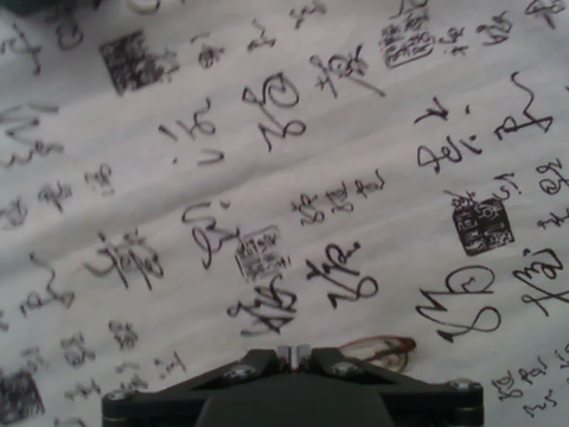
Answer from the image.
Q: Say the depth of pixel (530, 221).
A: Pixel (530, 221) sits about 31.6 centimeters away.
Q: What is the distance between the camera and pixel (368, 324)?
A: Pixel (368, 324) sits about 32.7 centimeters away.
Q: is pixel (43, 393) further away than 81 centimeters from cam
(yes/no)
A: no
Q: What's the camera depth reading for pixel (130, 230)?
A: It's about 33.1 centimeters away.
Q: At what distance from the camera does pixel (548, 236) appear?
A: 31.7 centimeters or so.
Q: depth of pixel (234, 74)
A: It's about 32.0 centimeters away.
